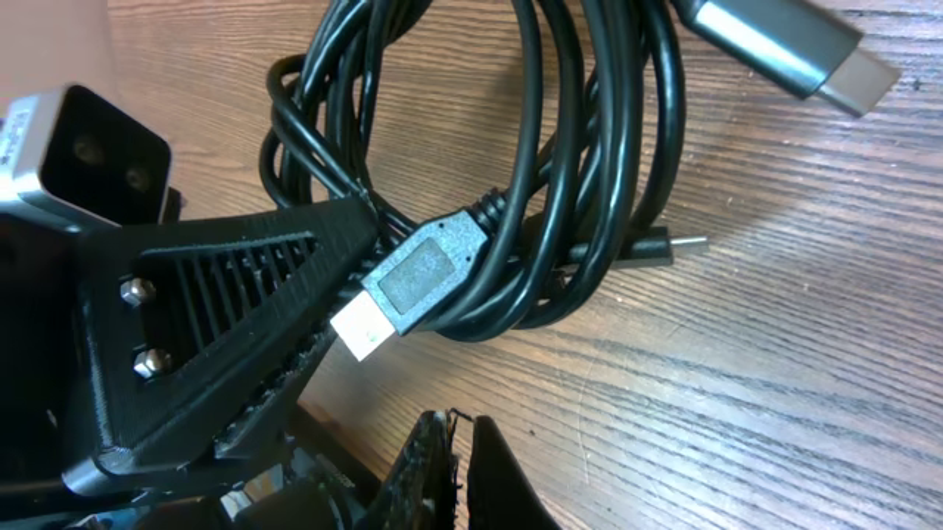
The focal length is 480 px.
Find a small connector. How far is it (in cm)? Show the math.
Location: (414, 280)
Edges: (345, 341), (477, 223)
Span in the image = √((477 - 345)² + (341 - 223)²) = 177 px
True span ≈ 4.4 cm
Distance = focal length · true span / span in the image = 480 · 4.4 / 177 = 11.9 cm
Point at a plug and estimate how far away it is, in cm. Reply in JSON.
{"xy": [784, 36], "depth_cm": 8.8}
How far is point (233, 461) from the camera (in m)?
0.135
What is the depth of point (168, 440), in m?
0.108
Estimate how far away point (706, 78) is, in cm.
17.4
